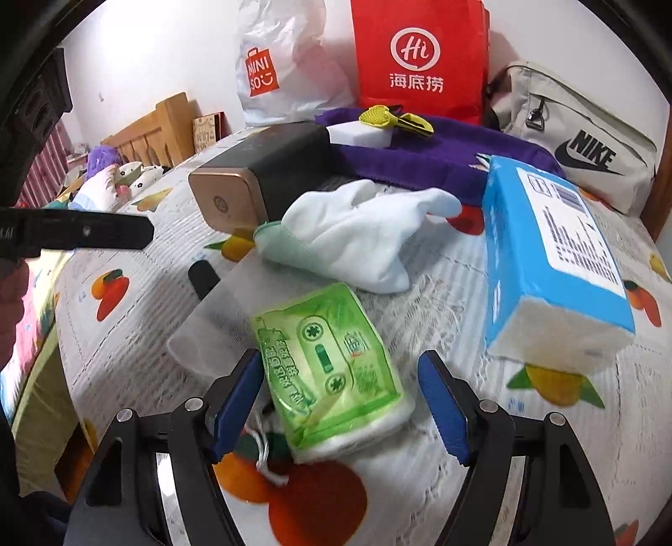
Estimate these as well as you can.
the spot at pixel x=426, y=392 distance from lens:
10.1cm
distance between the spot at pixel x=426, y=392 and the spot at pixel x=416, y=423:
2.0cm
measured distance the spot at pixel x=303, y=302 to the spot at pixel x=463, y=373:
9.2cm
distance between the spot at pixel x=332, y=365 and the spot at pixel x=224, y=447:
5.5cm
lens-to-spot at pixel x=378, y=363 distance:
10.5cm
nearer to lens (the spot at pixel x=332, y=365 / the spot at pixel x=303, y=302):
the spot at pixel x=332, y=365
